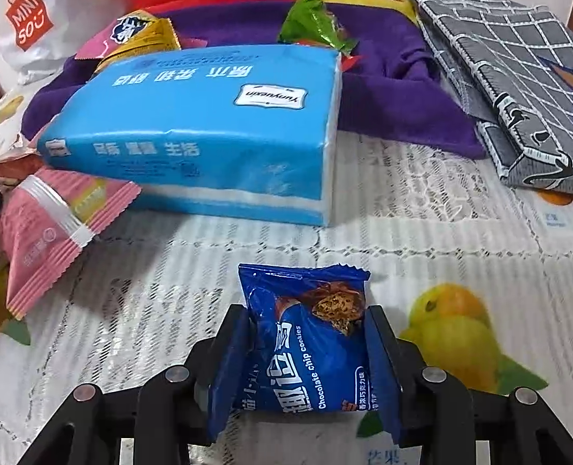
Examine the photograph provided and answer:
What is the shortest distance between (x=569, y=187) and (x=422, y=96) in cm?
11.4

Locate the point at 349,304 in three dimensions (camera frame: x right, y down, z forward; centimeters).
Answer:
(2.3, 2.7, 11.5)

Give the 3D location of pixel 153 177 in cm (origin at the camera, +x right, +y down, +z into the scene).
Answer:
(-6.1, -2.5, 13.6)

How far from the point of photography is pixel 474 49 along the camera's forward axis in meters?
0.178

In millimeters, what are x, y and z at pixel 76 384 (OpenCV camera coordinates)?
(-93, 66, 106)

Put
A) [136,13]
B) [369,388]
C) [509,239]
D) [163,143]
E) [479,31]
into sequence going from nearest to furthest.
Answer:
[369,388]
[163,143]
[509,239]
[136,13]
[479,31]

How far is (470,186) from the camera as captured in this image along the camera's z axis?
0.162 metres

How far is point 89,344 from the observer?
4.66 inches

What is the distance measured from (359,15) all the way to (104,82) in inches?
10.94

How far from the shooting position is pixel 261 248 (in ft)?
0.479

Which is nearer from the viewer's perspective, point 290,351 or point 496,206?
point 290,351

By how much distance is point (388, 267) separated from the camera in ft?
0.447

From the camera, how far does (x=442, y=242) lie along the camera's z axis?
0.142m

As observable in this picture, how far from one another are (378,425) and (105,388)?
10.8cm

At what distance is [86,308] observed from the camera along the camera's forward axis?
13.0 centimetres

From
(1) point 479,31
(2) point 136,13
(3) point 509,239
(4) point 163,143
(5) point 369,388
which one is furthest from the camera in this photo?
(1) point 479,31

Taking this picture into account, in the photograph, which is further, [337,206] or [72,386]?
[337,206]

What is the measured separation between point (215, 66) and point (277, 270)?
0.099 meters

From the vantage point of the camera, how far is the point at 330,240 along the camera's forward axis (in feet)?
0.480

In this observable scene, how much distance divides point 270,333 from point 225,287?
3.8cm

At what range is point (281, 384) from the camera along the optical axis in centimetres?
9.8

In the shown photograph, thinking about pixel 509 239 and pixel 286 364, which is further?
pixel 509 239

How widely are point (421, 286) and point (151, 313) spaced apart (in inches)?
4.69
